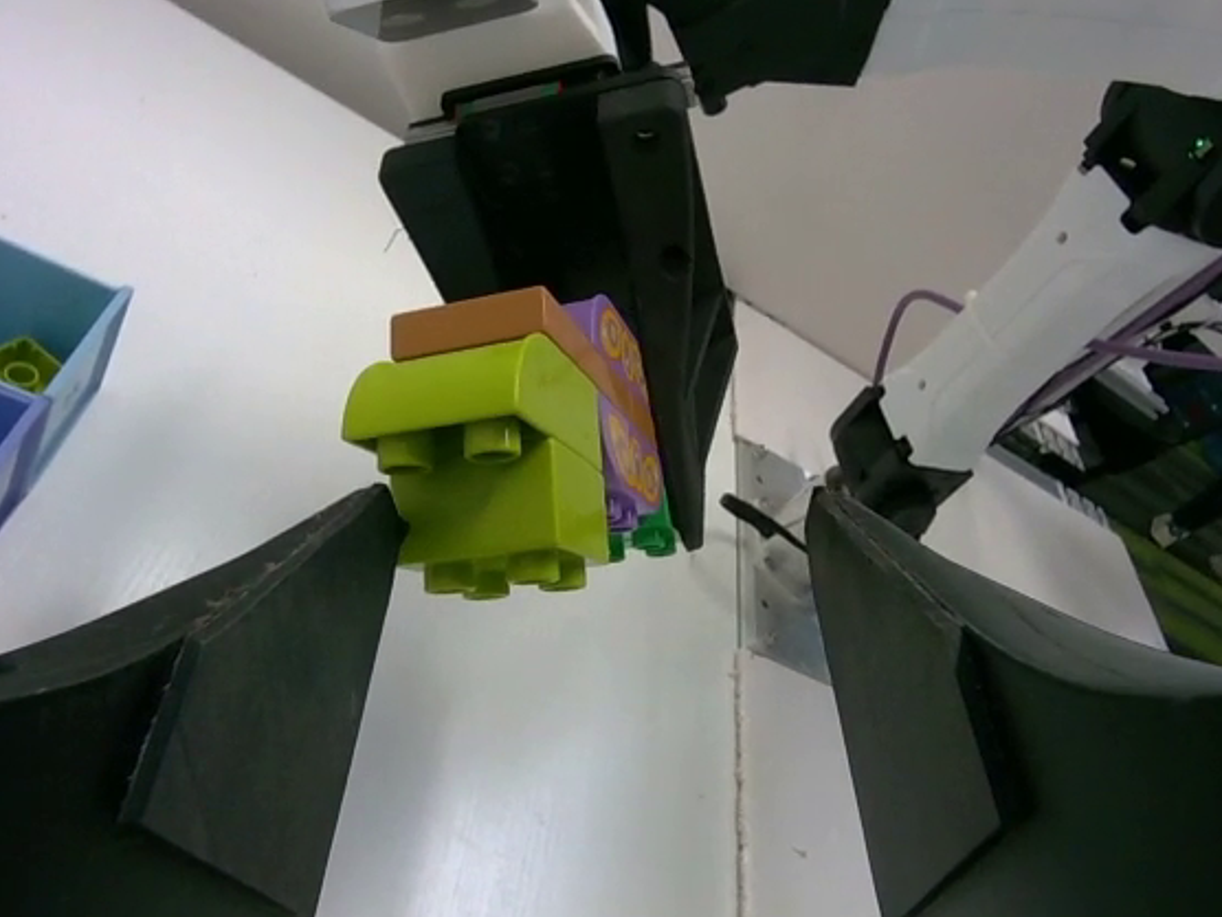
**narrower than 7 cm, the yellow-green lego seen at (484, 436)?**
yes

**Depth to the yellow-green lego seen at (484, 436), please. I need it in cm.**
13.9 cm

